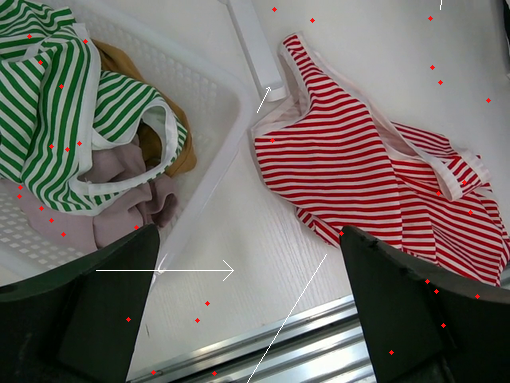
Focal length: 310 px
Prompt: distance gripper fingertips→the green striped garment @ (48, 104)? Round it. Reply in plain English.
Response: Distance from the fingertips to the green striped garment @ (48, 104): 24 cm.

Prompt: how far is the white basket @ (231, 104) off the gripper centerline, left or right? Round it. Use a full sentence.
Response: The off-center distance of the white basket @ (231, 104) from the gripper centerline is 3 cm left.

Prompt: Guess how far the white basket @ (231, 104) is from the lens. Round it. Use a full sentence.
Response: Relative to the camera, the white basket @ (231, 104) sits at a depth of 33 cm.

